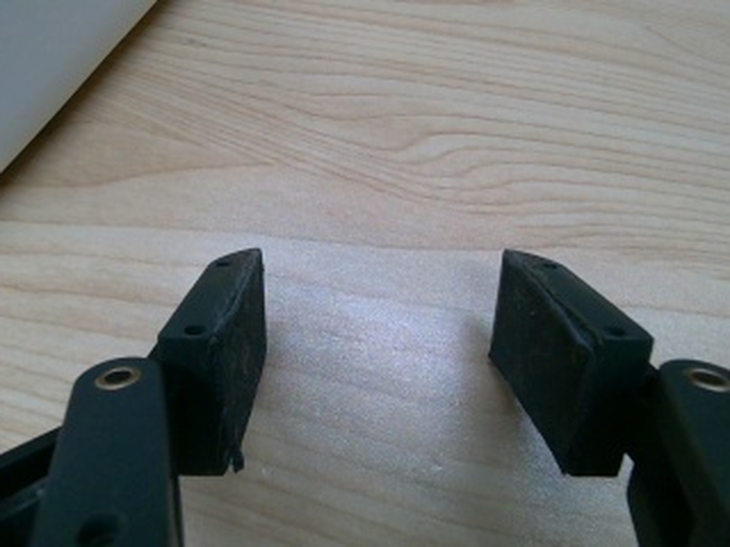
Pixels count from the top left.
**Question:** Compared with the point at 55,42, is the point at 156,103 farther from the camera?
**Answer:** yes

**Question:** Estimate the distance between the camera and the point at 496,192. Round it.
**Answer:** about 13 centimeters

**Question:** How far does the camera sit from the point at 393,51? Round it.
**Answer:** about 16 centimeters

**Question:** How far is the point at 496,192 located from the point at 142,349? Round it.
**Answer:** about 10 centimeters

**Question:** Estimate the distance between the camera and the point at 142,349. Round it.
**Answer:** about 11 centimeters

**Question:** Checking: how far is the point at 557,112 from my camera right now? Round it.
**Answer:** about 15 centimeters

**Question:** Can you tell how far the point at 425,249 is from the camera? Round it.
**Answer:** about 12 centimeters

